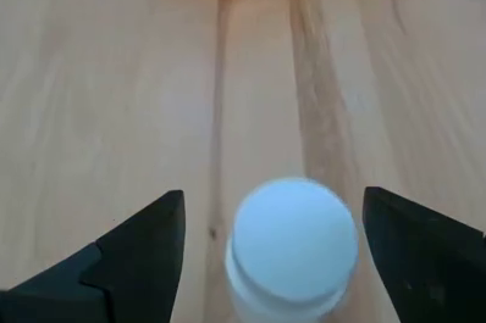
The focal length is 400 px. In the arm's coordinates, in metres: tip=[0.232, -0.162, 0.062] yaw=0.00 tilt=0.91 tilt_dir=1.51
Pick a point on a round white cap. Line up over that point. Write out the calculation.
Round white cap: pixel (296, 229)
Where the gripper would land: (268, 209)
Gap right in the image ~ 0.008 m
Gap up in the image ~ -0.006 m
Image right, in the arm's axes = (cos(yaw), sin(yaw)) = (cos(0.00), sin(0.00)) = (1.000, 0.000)
Image up, in the arm's axes = (-sin(yaw), cos(yaw)) = (0.000, 1.000)
Move = gap right * image right + gap up * image up = 0.008 * (1.000, 0.000) + (-0.006) * (0.000, 1.000) = (0.008, -0.006) m
Target = tip + move = (0.232, -0.162) + (0.008, -0.006) = (0.240, -0.168) m
Distance to move = sqrt(0.008**2 + (-0.006)**2) = 0.010 m
Lined up before the move (within 0.02 m)? 0.010 < 0.02, so yes
